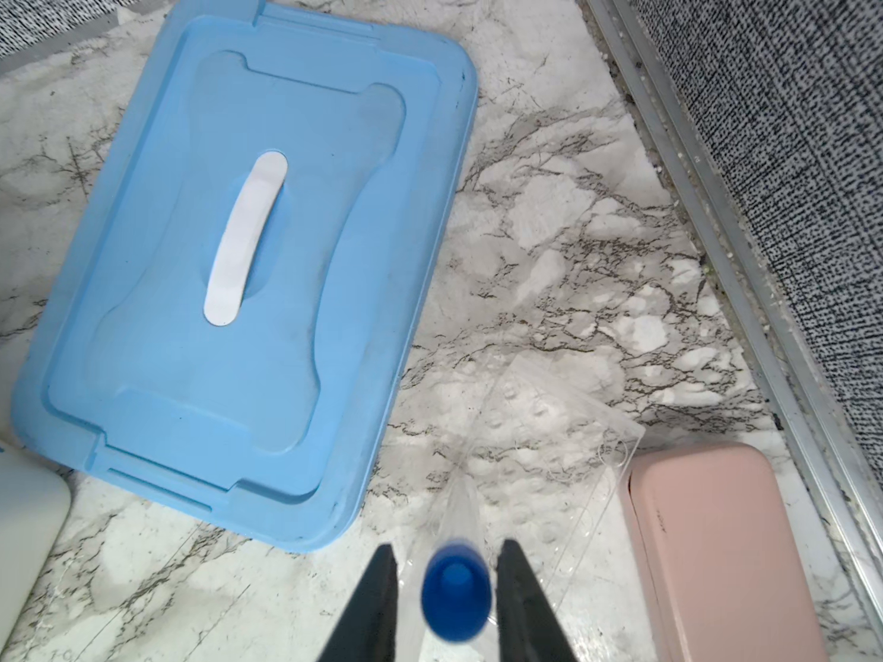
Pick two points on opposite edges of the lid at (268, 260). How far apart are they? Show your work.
Actual size ≈ 24.2 cm
Endpoints: (89, 201), (421, 312)
Size in pixels = √((421 − 89)² + (312 − 201)²) = 350 px
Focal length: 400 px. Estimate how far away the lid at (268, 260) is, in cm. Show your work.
Distance from the camera = focal length × actual size ÷ size in pixels = 400 × 24.2 ÷ 350 = 27.7 cm
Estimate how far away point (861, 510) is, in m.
0.257
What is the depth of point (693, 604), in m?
0.194
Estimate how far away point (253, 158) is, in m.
0.272
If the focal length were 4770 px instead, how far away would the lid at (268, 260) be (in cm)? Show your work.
Distance from the camera = focal length × actual size ÷ size in pixels = 4770 × 24.2 ÷ 350 = 329.8 cm
